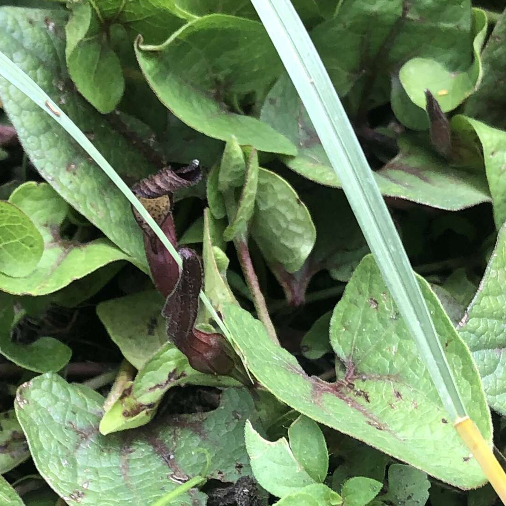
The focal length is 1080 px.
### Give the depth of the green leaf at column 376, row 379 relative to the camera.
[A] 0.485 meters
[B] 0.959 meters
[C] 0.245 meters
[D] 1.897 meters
[C]

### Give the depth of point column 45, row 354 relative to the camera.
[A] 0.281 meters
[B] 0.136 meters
[A]

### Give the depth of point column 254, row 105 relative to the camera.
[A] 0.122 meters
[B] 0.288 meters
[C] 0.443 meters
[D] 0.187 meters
[B]

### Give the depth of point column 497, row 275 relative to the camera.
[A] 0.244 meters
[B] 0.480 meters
[A]

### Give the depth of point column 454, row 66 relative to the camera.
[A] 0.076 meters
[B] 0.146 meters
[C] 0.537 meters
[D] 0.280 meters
[D]

